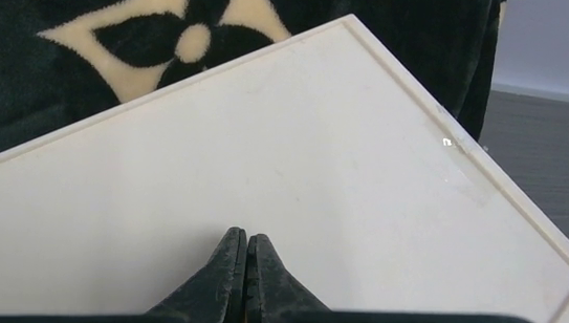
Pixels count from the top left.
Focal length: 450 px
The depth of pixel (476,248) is 18.1 centimetres.
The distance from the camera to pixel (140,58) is 25.4 centimetres.
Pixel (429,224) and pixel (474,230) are 2.0 centimetres apart.
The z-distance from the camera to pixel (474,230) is 18.6 centimetres.
